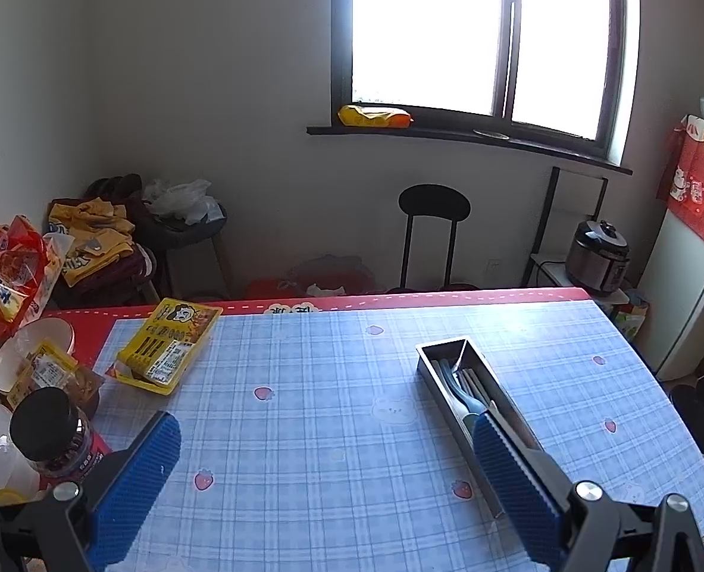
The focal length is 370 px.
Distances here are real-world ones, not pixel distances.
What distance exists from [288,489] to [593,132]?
2.007 metres

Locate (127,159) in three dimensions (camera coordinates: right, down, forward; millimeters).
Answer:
(-806, -480, 1101)

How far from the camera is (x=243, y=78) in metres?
1.057

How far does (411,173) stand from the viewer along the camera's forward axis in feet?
4.378

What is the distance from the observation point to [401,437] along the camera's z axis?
1.505 ft

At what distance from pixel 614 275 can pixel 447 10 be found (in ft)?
4.076

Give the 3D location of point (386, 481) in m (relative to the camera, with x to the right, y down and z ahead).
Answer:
(0.046, 0.238, 0.403)

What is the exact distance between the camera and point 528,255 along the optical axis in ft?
5.389

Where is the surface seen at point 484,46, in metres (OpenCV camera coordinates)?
(0.552, -0.986, 1.197)

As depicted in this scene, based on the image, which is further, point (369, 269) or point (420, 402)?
point (369, 269)

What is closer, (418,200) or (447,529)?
(447,529)

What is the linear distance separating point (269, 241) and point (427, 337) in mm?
916

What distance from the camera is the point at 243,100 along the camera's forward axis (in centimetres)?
109.7

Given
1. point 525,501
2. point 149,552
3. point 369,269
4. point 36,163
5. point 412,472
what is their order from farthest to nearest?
point 369,269, point 36,163, point 412,472, point 149,552, point 525,501

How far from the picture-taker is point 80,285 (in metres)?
0.684

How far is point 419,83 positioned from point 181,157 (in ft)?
3.068

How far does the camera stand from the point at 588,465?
0.406 m

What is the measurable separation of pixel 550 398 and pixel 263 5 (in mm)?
1331

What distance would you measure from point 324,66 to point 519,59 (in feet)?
2.818

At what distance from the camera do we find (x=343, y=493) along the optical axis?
1.272 feet

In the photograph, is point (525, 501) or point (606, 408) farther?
point (606, 408)

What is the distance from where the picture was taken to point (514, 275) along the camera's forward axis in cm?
170.0

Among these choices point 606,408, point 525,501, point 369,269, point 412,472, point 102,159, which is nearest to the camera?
point 525,501
